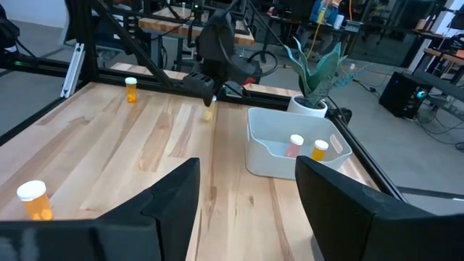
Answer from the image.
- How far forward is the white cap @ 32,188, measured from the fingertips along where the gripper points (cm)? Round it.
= 14
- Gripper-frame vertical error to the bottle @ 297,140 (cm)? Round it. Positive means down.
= 13
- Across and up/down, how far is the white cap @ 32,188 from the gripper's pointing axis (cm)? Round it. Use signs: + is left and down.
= (25, 11)
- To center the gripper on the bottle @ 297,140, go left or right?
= right
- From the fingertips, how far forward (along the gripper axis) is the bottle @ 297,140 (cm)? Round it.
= 34
